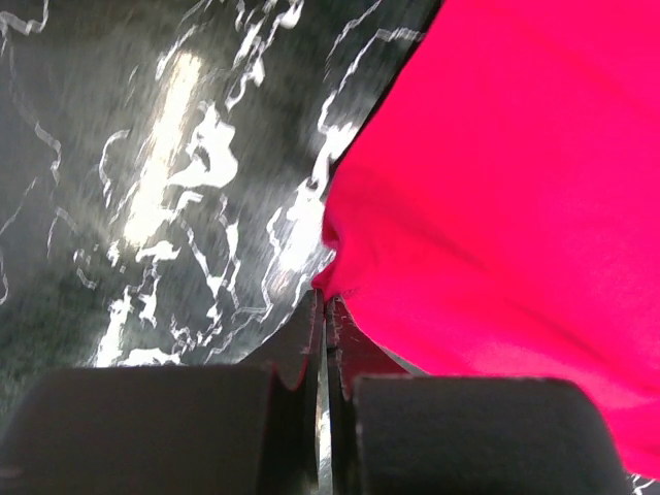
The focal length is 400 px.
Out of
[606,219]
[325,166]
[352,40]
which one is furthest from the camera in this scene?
[606,219]

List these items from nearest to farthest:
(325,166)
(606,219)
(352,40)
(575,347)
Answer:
1. (352,40)
2. (325,166)
3. (606,219)
4. (575,347)

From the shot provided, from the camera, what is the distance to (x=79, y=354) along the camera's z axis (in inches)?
9.70

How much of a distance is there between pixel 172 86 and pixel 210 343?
0.497 ft

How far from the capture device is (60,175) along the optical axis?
7.77 inches

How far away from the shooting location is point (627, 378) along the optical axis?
26.8cm

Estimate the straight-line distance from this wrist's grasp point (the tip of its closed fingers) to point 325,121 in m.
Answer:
0.098

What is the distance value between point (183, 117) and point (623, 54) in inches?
8.44

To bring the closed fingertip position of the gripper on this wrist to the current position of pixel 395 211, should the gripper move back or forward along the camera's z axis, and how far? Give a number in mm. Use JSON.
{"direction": "forward", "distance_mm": 70}

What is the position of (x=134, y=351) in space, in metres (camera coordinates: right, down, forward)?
(-0.123, 0.063, 0.250)

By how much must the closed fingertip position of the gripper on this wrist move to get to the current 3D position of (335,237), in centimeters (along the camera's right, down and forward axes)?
(0.4, -2.7, 8.0)

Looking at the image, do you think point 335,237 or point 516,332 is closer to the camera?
point 335,237

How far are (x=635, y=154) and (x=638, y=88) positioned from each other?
0.113 ft

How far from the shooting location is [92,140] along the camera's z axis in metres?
0.192

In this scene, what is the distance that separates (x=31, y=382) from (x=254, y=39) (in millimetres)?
248

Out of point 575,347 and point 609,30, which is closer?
point 609,30

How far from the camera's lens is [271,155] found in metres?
0.204

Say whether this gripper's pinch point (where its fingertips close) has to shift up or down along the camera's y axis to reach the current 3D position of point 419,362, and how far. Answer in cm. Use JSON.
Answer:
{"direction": "down", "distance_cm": 4.9}

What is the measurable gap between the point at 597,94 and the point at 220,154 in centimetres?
19.3

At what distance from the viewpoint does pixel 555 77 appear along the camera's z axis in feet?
0.644

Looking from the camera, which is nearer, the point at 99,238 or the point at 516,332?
the point at 99,238

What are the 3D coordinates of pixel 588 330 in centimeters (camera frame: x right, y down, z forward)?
(16.4, 5.1, 25.4)

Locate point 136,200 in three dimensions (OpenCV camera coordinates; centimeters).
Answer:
(-10.1, -2.6, 20.7)

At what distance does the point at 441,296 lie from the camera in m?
0.235

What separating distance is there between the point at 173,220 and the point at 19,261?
0.088m

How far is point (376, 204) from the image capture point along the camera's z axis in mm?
217

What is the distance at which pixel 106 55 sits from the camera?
0.579ft
